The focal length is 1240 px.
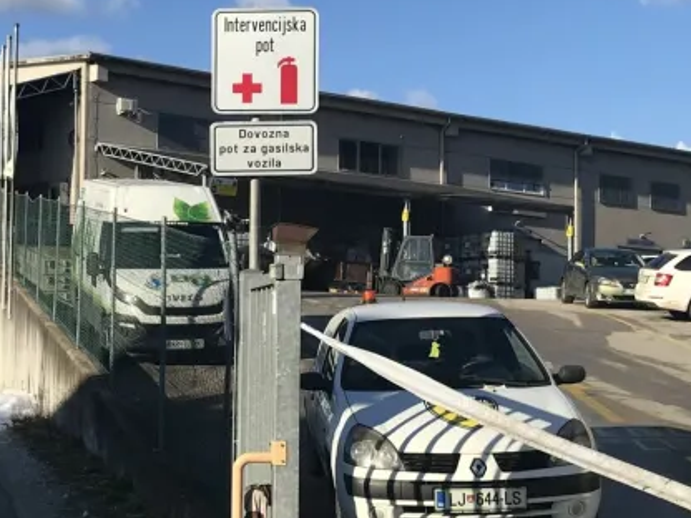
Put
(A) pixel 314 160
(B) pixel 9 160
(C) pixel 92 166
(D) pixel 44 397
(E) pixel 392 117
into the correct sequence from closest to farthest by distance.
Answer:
(A) pixel 314 160 < (D) pixel 44 397 < (B) pixel 9 160 < (C) pixel 92 166 < (E) pixel 392 117

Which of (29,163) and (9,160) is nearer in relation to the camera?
(9,160)

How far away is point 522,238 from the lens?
4525 centimetres

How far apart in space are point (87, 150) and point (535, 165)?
69.7ft

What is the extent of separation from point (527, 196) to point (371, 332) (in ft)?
137

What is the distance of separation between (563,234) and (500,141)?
478cm

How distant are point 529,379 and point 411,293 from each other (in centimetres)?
2665

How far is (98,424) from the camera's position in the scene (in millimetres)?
12421

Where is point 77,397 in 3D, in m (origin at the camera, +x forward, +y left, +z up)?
(13.80, 3.02, -1.56)

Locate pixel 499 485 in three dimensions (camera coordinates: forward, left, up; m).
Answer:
(7.64, -0.93, -1.38)

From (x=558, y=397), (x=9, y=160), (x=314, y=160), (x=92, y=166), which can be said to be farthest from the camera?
(x=92, y=166)

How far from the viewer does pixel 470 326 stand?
31.6 feet

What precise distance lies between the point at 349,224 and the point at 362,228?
0.56 meters

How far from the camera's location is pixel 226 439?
10.4 metres

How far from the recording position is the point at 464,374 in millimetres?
9123

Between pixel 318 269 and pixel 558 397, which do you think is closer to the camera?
pixel 558 397

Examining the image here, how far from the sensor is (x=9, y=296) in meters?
21.4

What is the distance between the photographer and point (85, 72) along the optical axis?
127 ft

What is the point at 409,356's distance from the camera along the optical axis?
9.32m

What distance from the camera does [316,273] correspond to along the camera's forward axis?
1585 inches

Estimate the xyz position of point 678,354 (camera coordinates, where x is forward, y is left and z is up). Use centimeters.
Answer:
(2114, -553, -159)

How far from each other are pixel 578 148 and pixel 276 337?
48757 millimetres

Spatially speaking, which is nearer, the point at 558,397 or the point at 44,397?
the point at 558,397
